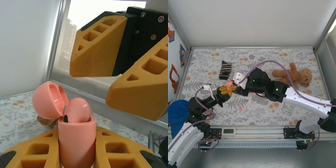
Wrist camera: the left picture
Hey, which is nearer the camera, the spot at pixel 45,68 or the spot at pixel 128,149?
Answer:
the spot at pixel 128,149
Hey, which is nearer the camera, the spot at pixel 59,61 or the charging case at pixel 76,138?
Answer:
the charging case at pixel 76,138
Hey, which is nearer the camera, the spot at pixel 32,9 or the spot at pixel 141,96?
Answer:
the spot at pixel 141,96
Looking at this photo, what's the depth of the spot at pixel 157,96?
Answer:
3.0 inches
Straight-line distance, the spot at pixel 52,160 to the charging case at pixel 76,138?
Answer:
0.6 inches
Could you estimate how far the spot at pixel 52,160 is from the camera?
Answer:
2.4 inches
